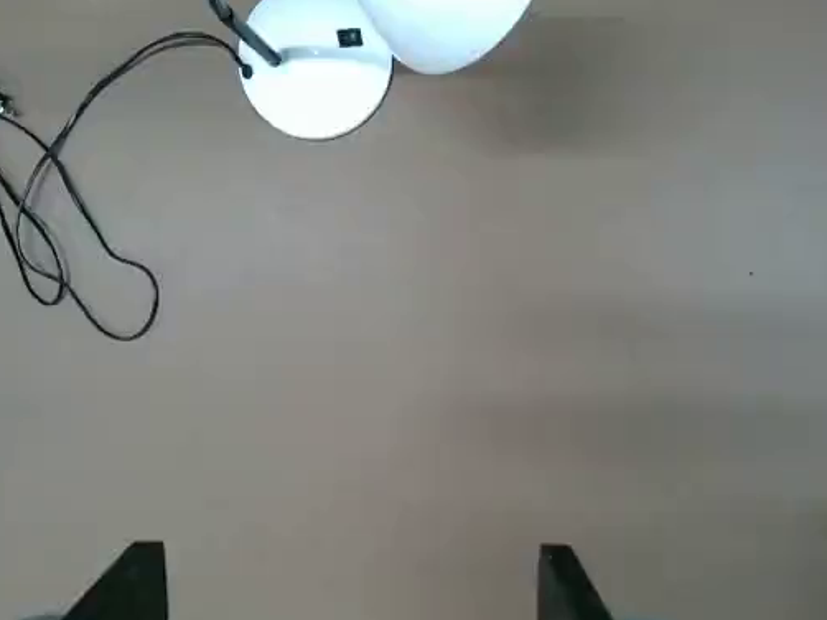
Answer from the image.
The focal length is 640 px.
| gripper translation to the white lamp seen at (422, 4) | Right: 2.1 centimetres; up: 19.3 centimetres; forward: 17.0 centimetres. |
